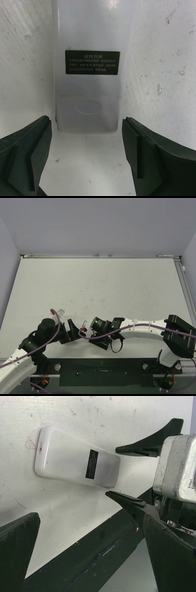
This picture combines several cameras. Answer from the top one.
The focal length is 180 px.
How much distance separates the camera from the small black label at x=93, y=62? A rough figure will do.
That's 12 centimetres.
Give the true size of the small black label at x=93, y=62 along its longest axis. A rough figure will do.
Somewhere around 4 centimetres.
